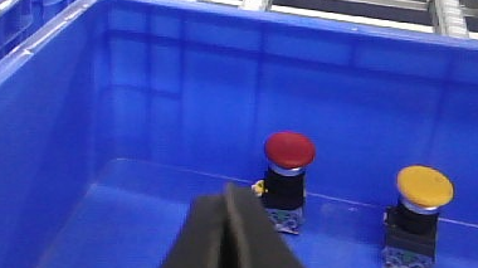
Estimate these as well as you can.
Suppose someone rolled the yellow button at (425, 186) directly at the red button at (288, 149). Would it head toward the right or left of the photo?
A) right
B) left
B

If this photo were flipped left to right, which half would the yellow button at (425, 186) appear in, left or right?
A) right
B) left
B

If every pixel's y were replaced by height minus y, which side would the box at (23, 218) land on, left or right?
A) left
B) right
A

